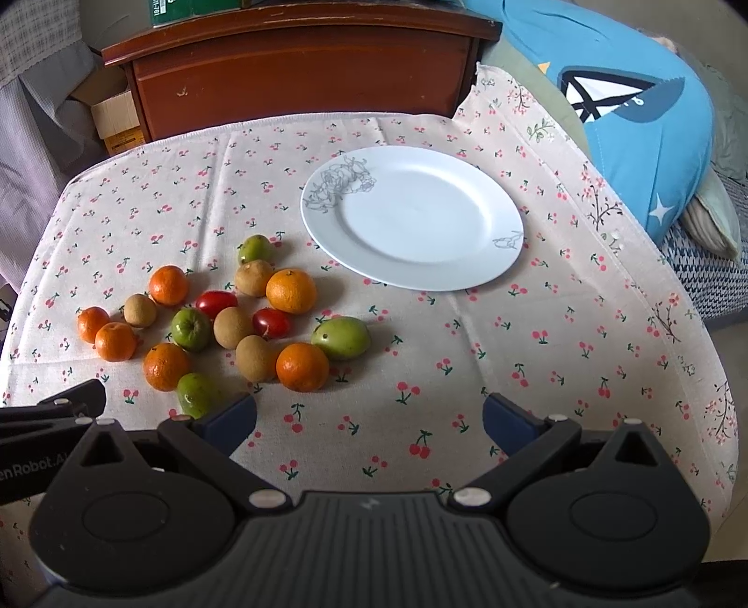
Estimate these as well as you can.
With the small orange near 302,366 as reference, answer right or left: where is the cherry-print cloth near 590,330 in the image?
Right.

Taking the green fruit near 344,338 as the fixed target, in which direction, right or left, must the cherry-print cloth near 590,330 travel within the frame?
Left.

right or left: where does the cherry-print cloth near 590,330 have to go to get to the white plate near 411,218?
Left.

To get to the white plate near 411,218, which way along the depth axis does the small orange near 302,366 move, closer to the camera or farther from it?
Farther.

